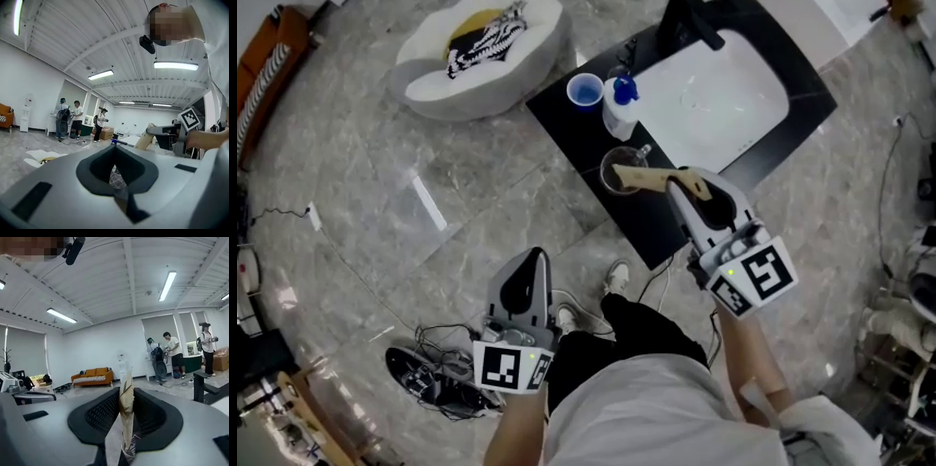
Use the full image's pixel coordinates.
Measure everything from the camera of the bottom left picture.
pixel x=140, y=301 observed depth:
2.640m
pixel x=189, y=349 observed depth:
2.924m
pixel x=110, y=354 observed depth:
3.582m
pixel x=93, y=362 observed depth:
3.778m
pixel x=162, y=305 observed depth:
2.826m
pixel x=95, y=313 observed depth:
3.188m
